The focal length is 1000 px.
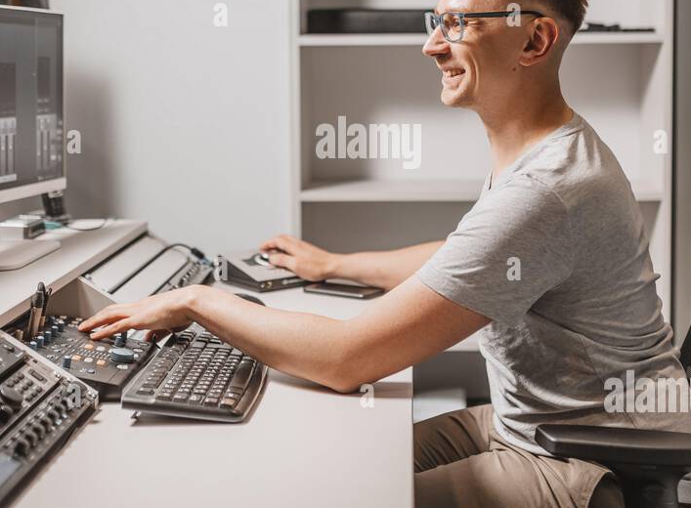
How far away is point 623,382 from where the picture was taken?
4.91 ft

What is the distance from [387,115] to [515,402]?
55.0 inches

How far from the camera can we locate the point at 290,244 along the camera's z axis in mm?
2204

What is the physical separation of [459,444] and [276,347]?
1.49ft

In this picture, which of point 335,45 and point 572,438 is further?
point 335,45

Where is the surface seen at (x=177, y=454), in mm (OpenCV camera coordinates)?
(-207, 246, 1262)

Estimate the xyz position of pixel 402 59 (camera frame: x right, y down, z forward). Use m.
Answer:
(0.16, -0.54, 2.76)

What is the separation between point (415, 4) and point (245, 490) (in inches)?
74.1

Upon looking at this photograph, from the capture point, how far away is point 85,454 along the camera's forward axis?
127 cm

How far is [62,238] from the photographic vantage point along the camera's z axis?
7.23 ft

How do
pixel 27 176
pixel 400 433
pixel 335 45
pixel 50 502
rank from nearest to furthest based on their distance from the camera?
1. pixel 50 502
2. pixel 400 433
3. pixel 27 176
4. pixel 335 45

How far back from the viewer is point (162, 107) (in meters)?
2.80

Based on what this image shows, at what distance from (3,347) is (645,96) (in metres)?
1.89

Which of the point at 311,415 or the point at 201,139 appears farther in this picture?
the point at 201,139

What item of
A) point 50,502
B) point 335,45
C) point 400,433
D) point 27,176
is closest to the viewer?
point 50,502

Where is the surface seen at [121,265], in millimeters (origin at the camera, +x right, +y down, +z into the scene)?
(-461, 22, 2087)

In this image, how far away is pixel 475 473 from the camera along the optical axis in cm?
147

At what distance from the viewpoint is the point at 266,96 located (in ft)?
9.11

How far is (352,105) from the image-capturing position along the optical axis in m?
2.80

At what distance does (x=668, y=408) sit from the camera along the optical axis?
4.88ft

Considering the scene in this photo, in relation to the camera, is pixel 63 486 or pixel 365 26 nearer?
pixel 63 486

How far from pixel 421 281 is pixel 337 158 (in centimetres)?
148

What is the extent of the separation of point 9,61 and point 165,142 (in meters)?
0.79
